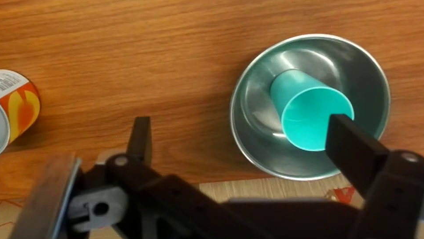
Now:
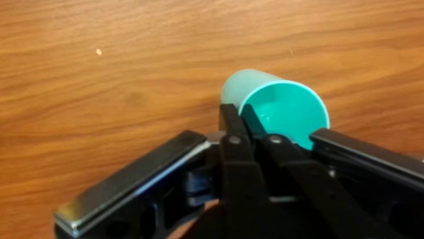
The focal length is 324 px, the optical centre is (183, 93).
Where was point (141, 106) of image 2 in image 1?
out of view
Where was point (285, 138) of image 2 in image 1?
on the gripper
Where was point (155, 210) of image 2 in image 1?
on the gripper
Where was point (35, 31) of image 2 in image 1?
out of view
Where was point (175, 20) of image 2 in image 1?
out of view
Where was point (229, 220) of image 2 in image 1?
on the gripper
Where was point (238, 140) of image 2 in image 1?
on the gripper
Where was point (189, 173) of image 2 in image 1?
on the gripper
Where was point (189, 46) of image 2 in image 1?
out of view
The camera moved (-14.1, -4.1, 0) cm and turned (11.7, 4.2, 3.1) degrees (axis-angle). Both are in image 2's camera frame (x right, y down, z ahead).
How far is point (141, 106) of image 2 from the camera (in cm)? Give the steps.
Match in image 1: out of view, so can't triangulate
Estimated depth ≈ 29.9 cm
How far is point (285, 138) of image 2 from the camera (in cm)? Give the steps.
Match in image 1: it moves with the camera, so can't triangulate
Estimated depth ≈ 12.9 cm
